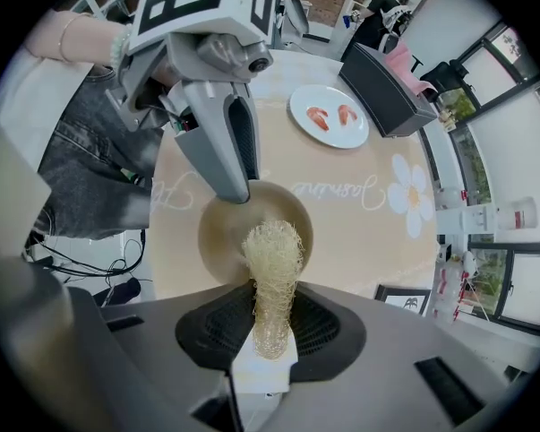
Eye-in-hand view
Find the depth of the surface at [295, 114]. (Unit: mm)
~192 millimeters
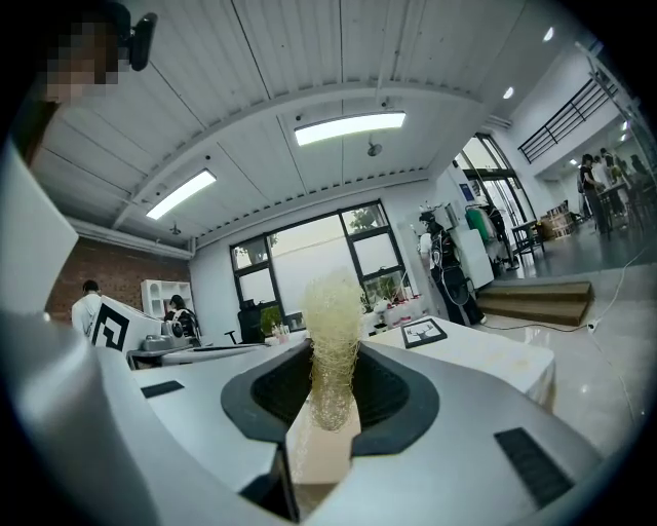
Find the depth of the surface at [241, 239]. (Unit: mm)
~3136 millimeters
